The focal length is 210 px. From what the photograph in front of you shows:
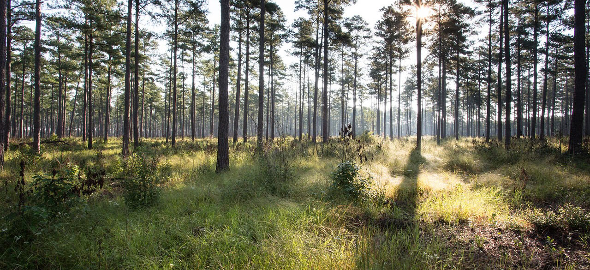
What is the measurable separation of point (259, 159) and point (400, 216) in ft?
16.9

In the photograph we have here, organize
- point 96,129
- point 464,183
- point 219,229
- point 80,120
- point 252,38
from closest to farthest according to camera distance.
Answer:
point 219,229 < point 464,183 < point 252,38 < point 80,120 < point 96,129

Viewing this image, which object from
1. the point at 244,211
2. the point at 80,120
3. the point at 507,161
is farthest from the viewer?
the point at 80,120

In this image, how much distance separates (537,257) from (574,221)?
4.19 feet

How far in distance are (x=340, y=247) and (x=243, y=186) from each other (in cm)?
291

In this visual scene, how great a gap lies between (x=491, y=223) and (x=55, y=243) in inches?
232

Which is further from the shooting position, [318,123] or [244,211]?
[318,123]

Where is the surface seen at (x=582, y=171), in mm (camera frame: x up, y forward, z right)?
(-978, 5836, 7809)

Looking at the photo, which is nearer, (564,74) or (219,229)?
(219,229)

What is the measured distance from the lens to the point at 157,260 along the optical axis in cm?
225

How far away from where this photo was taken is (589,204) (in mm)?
3729

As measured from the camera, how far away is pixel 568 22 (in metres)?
12.3

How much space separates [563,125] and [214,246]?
52.6 metres

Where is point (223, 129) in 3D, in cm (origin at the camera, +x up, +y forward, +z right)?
(18, 682, -229)

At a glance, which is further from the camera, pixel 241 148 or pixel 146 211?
pixel 241 148

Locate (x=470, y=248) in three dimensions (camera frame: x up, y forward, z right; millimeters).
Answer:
(-1407, 2662, 2178)

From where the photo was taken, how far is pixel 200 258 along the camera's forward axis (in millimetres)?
2352

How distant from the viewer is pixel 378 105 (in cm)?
3447

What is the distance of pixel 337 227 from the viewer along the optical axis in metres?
3.06

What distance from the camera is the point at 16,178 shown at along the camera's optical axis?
5762 millimetres

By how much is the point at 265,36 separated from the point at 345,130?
564 inches

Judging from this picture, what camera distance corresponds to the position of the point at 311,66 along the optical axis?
83.7 ft

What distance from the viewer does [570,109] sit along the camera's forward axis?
109 ft
